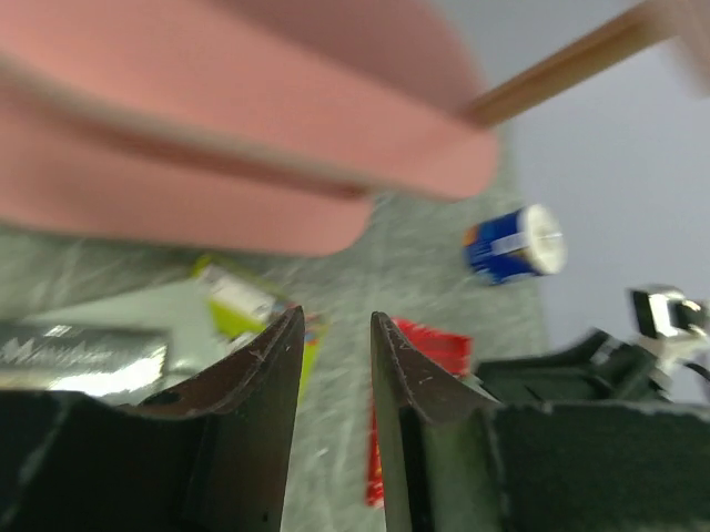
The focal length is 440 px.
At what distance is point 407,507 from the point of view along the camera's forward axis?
0.064 metres

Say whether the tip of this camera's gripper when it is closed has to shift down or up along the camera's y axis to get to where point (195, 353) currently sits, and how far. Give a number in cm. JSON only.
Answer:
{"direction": "down", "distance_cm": 4.4}

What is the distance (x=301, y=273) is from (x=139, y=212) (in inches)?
6.77

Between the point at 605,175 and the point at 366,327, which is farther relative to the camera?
the point at 605,175

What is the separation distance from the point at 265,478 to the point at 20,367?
23.8 centimetres

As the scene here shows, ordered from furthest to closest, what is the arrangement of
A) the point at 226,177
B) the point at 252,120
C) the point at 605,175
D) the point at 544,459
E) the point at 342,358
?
the point at 605,175, the point at 342,358, the point at 226,177, the point at 252,120, the point at 544,459

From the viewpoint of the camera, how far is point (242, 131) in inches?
8.29

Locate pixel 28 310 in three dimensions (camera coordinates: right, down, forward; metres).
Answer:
(-0.225, 0.029, 0.297)

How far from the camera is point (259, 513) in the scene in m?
0.080

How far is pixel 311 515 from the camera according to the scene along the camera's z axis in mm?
399

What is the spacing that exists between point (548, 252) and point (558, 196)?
253mm

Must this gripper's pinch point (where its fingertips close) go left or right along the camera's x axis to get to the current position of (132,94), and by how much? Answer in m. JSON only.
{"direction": "left", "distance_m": 0.086}

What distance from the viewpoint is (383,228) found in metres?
0.557

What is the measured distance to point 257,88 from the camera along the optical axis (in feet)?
0.731

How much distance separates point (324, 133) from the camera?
9.74 inches

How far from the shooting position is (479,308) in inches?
25.98

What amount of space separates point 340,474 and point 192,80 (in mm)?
377

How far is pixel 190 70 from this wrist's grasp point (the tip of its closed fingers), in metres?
0.139

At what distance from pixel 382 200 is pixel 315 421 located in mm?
289

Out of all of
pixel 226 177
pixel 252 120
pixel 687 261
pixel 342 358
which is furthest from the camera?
pixel 687 261

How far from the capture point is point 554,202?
2.709 feet

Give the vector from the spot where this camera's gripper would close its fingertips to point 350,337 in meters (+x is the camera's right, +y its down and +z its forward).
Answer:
(0.002, 0.058, 0.330)

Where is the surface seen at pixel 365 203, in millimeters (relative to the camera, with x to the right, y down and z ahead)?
(14, -76, 502)

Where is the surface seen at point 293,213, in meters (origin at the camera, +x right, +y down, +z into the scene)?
(-0.060, -0.055, 0.432)

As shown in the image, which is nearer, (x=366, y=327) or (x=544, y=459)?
(x=544, y=459)

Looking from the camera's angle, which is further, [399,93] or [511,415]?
[399,93]
